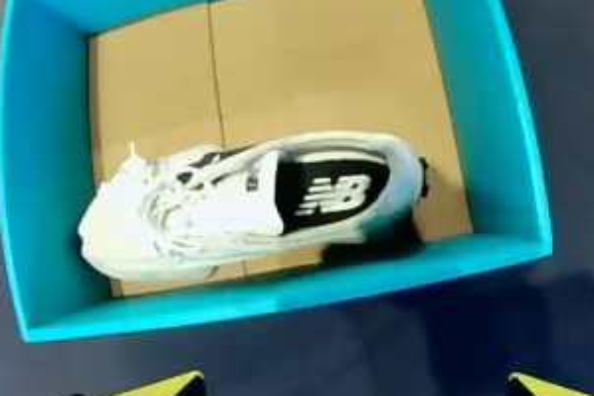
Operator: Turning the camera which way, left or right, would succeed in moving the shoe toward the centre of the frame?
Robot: Left.
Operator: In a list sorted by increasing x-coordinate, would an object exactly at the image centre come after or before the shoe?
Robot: After.
